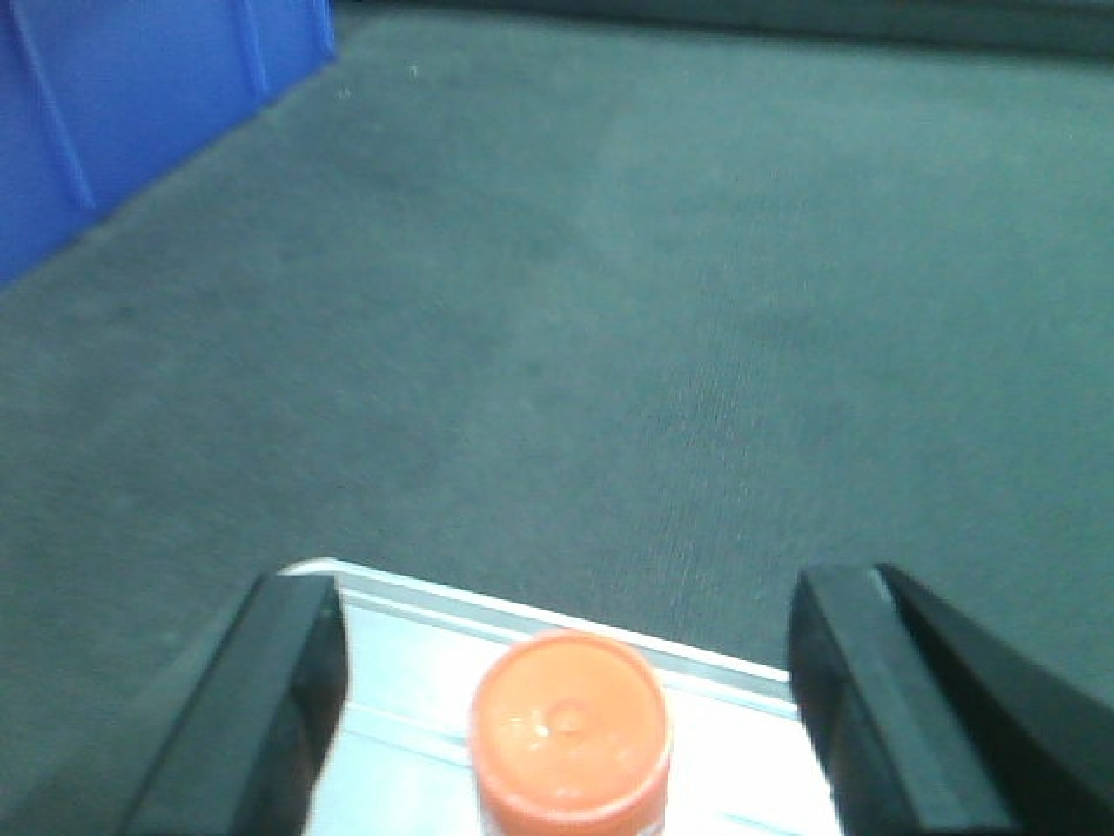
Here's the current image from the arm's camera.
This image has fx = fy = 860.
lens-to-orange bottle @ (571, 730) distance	18 cm.
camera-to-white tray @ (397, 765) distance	26 cm.
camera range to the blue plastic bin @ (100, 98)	50 cm.
